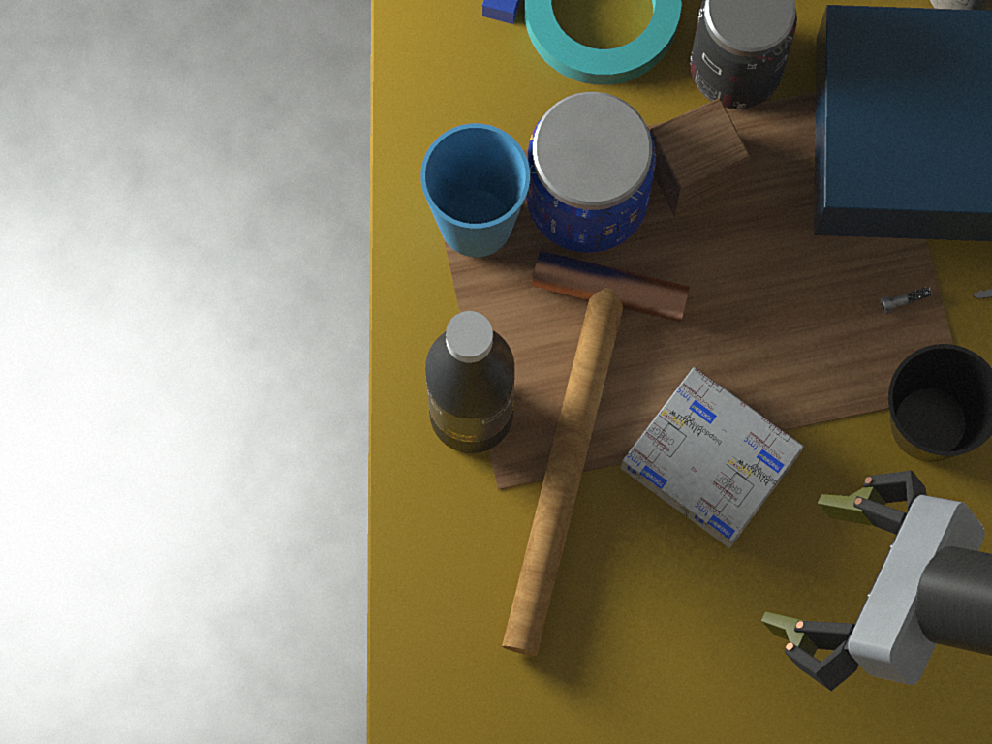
Query: what depth is the jar at (590, 171) at
(in feet) Answer in JSON.
Result: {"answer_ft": 6.8}
Query: How much distance separates the camera from the surface at (884, 485) (feet)? Answer in JSON.
Result: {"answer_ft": 6.0}
Query: Could you estimate how far the hammer at (576, 419) is from the camera (feet)? Answer in JSON.
Result: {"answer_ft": 6.9}
